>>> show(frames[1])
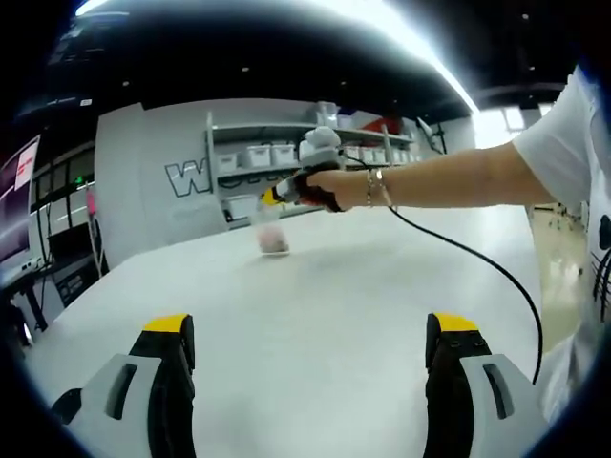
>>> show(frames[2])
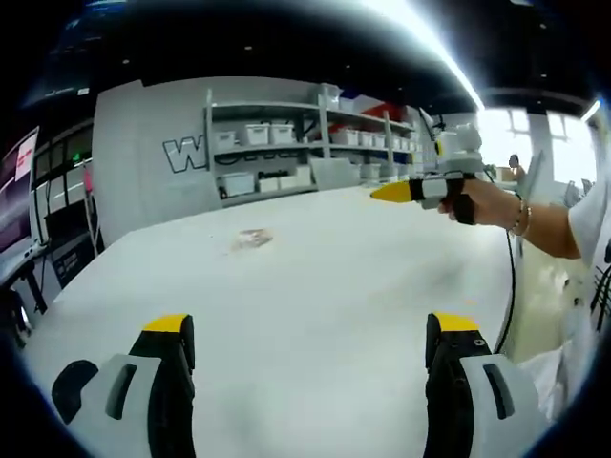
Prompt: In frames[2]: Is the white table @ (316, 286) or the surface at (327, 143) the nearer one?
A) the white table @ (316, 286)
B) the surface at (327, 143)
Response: A)

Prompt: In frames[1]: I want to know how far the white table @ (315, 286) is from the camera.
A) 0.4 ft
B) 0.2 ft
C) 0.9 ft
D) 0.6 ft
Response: C)

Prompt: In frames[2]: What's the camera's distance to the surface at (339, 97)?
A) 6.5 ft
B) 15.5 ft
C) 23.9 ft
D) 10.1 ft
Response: D)

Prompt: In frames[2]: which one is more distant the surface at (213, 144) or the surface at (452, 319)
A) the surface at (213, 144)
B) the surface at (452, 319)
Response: A)

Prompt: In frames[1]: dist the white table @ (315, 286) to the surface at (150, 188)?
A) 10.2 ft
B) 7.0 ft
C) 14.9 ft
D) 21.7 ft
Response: A)

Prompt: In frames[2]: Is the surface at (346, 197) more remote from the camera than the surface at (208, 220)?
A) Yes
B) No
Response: A)

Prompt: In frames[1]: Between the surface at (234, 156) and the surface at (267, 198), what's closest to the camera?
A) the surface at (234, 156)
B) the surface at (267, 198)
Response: B)

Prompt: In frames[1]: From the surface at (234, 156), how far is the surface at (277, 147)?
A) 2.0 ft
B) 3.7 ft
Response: A)

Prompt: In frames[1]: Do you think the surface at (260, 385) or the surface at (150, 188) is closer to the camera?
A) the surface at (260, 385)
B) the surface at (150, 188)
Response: A)

